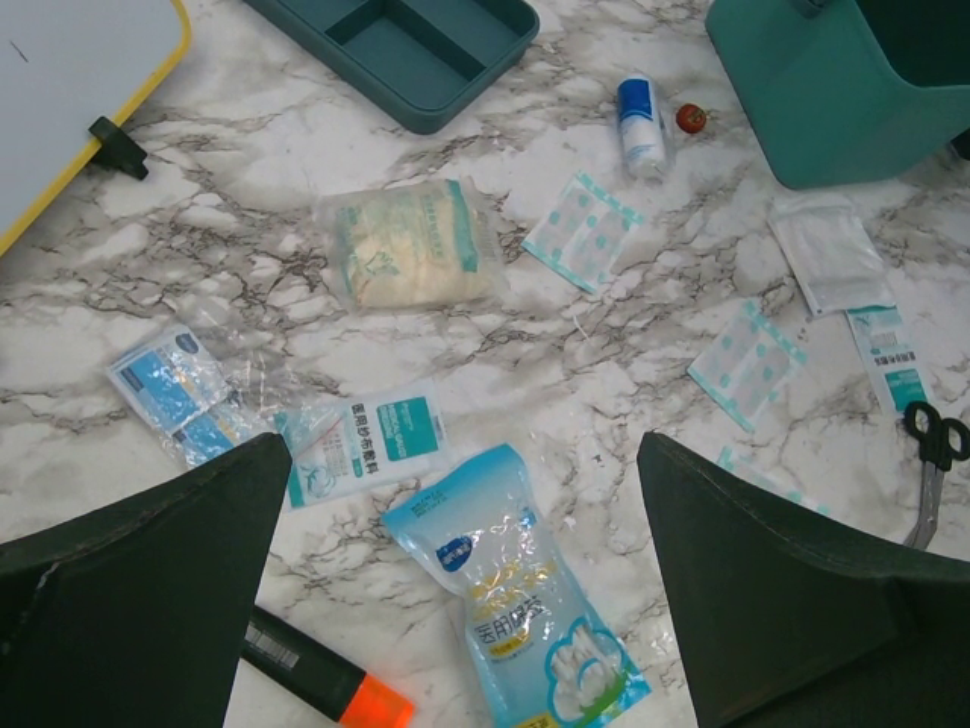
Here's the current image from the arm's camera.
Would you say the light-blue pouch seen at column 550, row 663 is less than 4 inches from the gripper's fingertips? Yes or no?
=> no
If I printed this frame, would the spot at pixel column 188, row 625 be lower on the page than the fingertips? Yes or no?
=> yes
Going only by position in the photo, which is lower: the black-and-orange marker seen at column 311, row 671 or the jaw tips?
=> the black-and-orange marker seen at column 311, row 671
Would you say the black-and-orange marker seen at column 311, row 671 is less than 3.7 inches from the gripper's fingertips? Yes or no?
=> no
